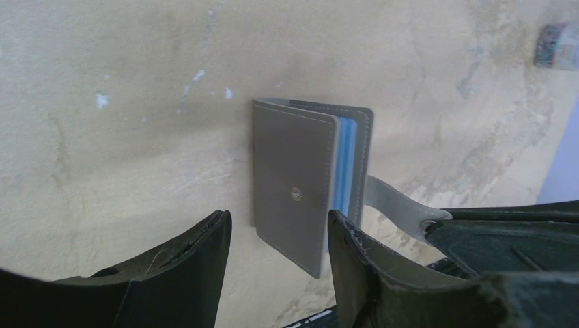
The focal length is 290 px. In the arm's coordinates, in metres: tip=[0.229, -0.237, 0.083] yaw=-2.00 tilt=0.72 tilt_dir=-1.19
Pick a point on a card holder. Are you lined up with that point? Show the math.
Card holder: pixel (312, 137)
Spot straight below the gripper: (227, 172)
Gap right in the image ≈ 0.028 m
Gap up in the image ≈ 0.035 m
Image right, in the arm's axes = (cos(yaw), sin(yaw)) = (cos(-2.00), sin(-2.00)) = (-0.416, -0.909)
Image up, in the arm's axes = (-sin(yaw), cos(yaw)) = (0.909, -0.416)
Move = gap right · image right + gap up · image up = 0.028 · (-0.416, -0.909) + 0.035 · (0.909, -0.416) = (0.020, -0.040) m
New position = tip + move = (0.229, -0.237) + (0.020, -0.040) = (0.249, -0.277) m
Distance to move = √(0.020² + (-0.040)²) = 0.045 m
Lined up (within 0.02 m)? 0.045 ≥ 0.02, so no
